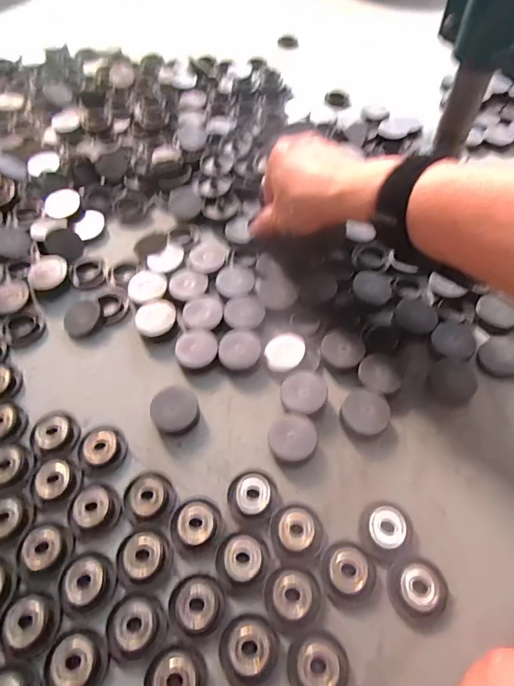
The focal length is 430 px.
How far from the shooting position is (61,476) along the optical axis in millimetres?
278

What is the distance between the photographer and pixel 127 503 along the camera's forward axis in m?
0.27

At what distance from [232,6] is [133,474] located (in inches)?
32.29

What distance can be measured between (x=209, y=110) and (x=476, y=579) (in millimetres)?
543

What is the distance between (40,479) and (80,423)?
44 millimetres

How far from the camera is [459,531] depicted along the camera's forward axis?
0.26 metres

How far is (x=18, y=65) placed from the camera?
1.957 feet

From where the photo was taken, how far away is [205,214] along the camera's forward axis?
41.3cm

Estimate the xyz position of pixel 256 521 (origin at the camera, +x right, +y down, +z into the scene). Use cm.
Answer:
(-0.1, 11.0, 26.4)

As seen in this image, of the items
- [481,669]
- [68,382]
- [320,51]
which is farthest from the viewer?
[320,51]

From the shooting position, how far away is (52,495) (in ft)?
0.89

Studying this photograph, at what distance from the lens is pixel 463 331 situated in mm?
330

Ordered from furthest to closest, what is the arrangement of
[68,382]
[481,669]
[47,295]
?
[47,295] > [68,382] > [481,669]

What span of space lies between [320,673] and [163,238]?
343 millimetres

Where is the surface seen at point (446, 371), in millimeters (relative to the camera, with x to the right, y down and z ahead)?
(137, 20, 308)

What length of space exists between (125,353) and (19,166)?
0.835 feet

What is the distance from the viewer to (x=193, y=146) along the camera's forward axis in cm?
47.3

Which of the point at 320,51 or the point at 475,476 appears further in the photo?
the point at 320,51

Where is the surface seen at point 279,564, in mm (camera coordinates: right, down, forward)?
(13, 131, 254)

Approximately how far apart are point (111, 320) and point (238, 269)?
116mm

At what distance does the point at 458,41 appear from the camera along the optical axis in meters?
0.33

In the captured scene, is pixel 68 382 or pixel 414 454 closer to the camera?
pixel 414 454

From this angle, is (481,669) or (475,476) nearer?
(481,669)
